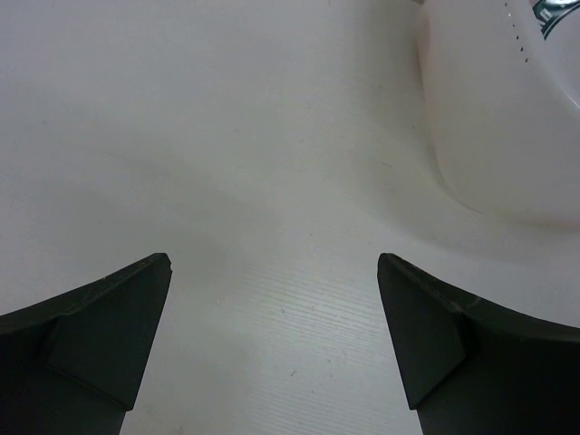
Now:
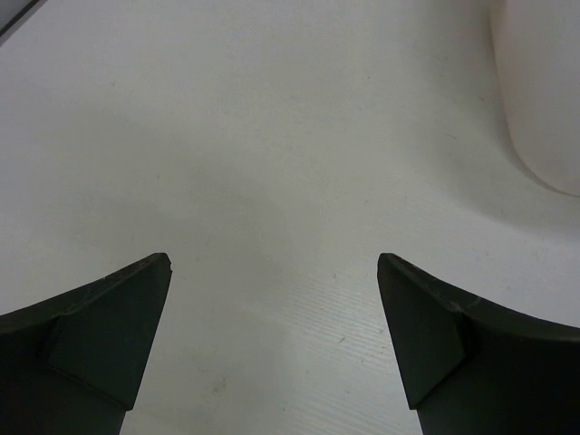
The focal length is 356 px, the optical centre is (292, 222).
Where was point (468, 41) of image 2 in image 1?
[400, 71]
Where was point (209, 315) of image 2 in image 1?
[165, 363]
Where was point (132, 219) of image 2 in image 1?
[78, 271]
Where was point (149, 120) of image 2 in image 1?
[89, 162]
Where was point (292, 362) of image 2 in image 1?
[248, 400]
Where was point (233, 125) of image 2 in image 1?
[178, 164]
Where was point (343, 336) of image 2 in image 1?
[295, 369]
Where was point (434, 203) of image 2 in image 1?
[374, 232]
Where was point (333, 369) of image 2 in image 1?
[288, 401]
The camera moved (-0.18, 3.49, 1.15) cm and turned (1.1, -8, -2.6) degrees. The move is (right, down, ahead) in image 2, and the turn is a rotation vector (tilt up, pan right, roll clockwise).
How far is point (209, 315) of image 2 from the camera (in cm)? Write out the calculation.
In image 1: (165, 363)
Lens distortion: small
Without the rotation = (165, 363) rotated by (-1.1, 8, 2.6) degrees = (212, 361)
Disparity in y = 361 - 315 = 46 px
Pixels from centre = 361 - 222 = 139 px
Depth = (focal length * move down - pixels from centre * move ahead) / disparity = (356 * 3.49 - 139 * 1.15) / 46 = (1242.44 - 159.85) / 46 = 1082.59 / 46 = 23.5 cm
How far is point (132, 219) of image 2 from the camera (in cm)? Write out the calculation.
In image 1: (78, 271)
Lens distortion: small
Without the rotation = (78, 271) rotated by (-1.1, 8, 2.6) degrees = (138, 266)
Disparity in y = 266 - 219 = 47 px
Pixels from centre = 266 - 222 = 44 px
Depth = (focal length * move down - pixels from centre * move ahead) / disparity = (356 * 3.49 - 44 * 1.15) / 47 = (1242.44 - 50.6) / 47 = 1191.84 / 47 = 25.4 cm
